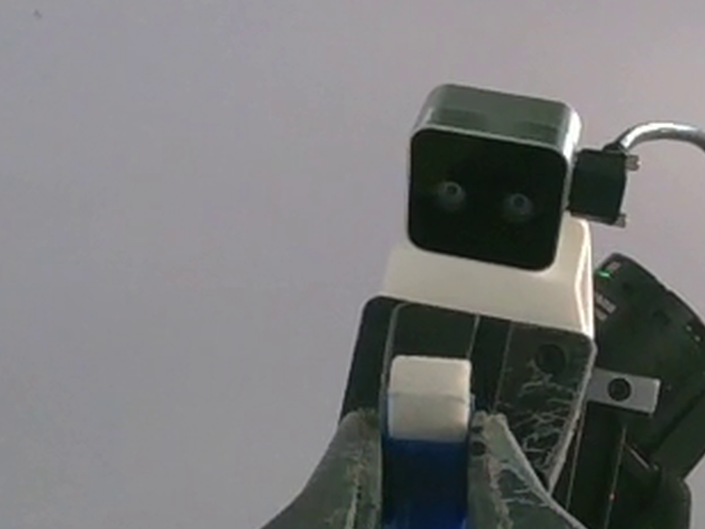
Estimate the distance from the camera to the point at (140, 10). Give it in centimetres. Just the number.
74.5
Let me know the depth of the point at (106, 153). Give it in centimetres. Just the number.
75.1
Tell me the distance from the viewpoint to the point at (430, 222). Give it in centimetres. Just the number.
26.4
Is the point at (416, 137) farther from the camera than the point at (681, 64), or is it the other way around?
point at (681, 64)
